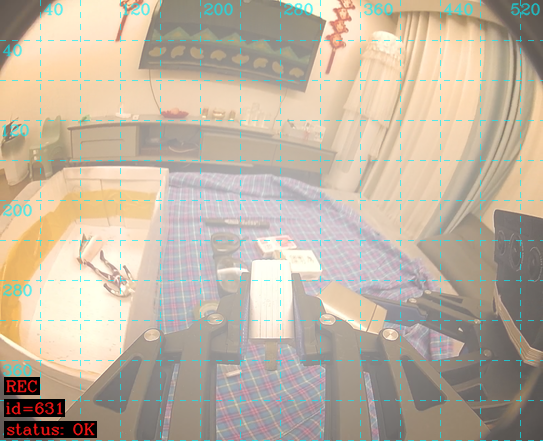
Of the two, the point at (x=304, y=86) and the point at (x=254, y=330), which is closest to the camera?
The point at (x=254, y=330).
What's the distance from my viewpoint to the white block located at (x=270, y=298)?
Approximately 0.095 m.
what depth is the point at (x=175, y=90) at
Approximately 1.329 m.
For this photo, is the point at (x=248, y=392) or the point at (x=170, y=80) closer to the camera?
The point at (x=248, y=392).
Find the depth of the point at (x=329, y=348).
Approximately 0.066 m.
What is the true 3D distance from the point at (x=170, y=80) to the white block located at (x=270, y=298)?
Approximately 1.849 m.
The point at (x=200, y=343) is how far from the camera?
Approximately 0.063 m.
